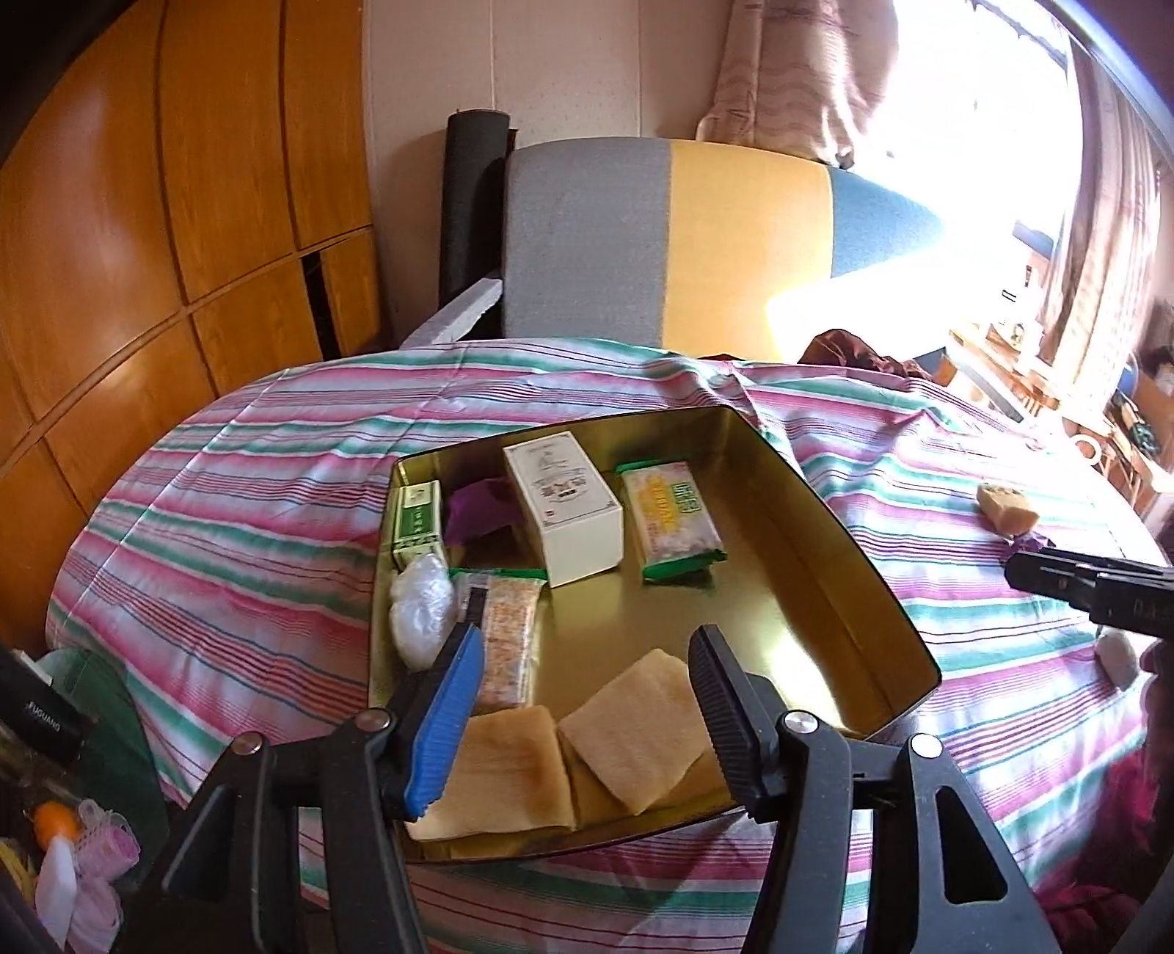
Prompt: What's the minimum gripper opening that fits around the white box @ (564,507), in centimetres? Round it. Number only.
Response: 6

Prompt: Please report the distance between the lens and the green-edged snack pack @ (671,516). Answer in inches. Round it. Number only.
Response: 12

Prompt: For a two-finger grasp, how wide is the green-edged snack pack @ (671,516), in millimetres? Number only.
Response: 52

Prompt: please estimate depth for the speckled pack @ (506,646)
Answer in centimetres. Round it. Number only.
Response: 23

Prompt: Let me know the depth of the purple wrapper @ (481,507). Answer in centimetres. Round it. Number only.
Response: 31

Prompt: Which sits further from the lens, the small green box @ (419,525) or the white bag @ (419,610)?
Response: small green box

